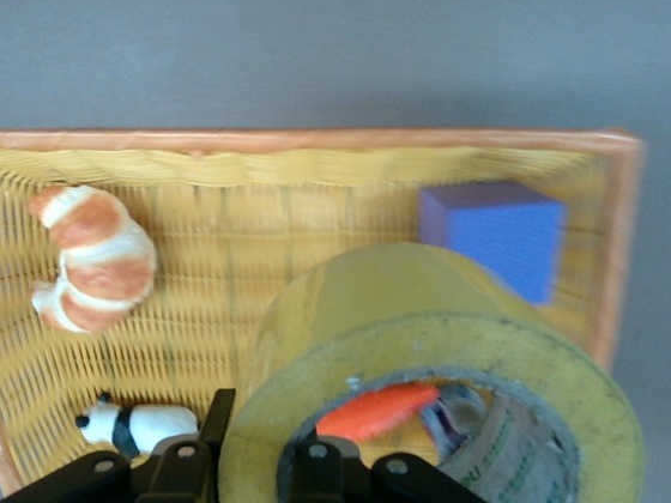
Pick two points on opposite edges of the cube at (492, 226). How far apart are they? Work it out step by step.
True span ≈ 8.7 cm
Opposite edges: (421, 191), (557, 259)
Span in pixels = √((557 - 421)² + (259 - 191)²) = 152 px
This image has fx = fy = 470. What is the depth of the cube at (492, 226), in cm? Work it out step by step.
Depth = focal length × true span / span in pixels = 470 × 8.7 / 152 = 26.9 cm
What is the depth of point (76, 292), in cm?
28.5
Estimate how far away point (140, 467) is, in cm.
11.9
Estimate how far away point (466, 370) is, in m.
0.11
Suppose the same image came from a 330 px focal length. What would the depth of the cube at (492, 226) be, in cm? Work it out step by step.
Depth = focal length × true span / span in pixels = 330 × 8.7 / 152 = 18.9 cm
